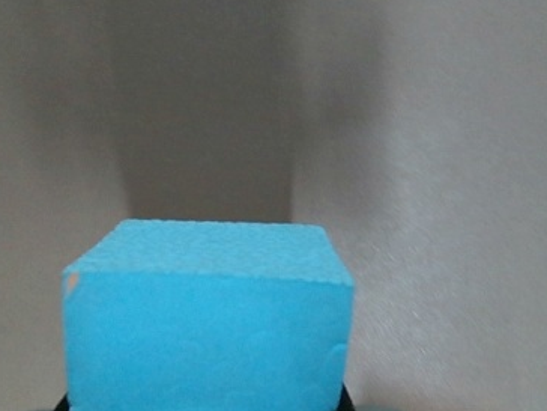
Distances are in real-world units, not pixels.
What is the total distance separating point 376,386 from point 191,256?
13.8 centimetres

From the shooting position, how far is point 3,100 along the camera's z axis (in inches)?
8.67

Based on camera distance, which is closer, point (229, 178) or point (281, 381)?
point (281, 381)

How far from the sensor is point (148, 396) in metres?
0.118

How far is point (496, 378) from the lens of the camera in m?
0.235

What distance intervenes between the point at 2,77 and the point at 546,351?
0.235 metres

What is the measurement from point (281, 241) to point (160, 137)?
0.088 m

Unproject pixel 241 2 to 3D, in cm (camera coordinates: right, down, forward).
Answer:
(-1.2, -7.4, 20.7)

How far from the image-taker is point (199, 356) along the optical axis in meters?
0.117

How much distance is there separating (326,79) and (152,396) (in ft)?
0.439

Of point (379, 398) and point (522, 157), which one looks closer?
point (522, 157)

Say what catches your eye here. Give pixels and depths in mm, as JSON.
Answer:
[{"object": "light blue block", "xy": [202, 378], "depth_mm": 118}]

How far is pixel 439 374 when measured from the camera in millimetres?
236

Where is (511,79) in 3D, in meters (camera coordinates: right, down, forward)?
(0.086, -0.046, 0.209)

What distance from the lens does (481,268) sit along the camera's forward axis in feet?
0.739

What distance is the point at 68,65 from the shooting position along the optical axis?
0.708 feet

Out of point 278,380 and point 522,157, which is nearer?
point 278,380

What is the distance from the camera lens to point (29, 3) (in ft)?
0.692
